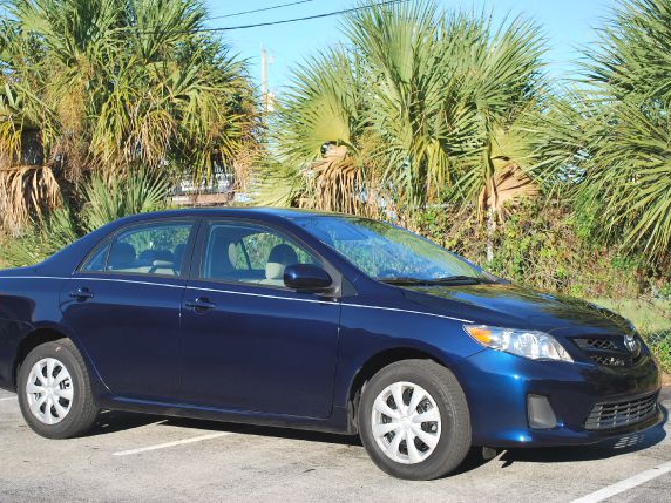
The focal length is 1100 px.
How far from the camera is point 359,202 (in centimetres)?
1231

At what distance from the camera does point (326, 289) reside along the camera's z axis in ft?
21.9

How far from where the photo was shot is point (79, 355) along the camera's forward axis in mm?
7610

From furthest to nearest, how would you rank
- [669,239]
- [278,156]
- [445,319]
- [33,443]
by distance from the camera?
1. [278,156]
2. [669,239]
3. [33,443]
4. [445,319]

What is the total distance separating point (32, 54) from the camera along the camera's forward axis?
15441 millimetres

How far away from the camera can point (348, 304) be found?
6.56m

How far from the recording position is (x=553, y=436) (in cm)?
605

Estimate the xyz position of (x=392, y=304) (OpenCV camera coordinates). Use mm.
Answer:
(332, 308, 6425)

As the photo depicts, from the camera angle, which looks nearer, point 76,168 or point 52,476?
point 52,476

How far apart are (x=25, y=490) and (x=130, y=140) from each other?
8.86 metres

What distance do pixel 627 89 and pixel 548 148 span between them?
0.93m

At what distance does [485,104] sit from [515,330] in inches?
239

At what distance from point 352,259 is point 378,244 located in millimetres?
524

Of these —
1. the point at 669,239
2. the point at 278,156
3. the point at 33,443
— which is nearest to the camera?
the point at 33,443

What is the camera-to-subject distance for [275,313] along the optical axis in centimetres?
678

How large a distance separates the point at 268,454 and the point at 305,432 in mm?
732

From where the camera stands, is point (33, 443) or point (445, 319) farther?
point (33, 443)

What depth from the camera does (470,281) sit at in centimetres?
721

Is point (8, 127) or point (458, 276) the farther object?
point (8, 127)

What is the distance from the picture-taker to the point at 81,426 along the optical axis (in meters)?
7.60

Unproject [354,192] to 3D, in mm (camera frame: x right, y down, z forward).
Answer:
(216, -654, 12276)

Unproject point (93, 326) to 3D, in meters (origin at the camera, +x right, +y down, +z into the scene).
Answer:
(-1.66, 0.51, 7.52)

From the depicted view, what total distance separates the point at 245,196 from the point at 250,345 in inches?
282
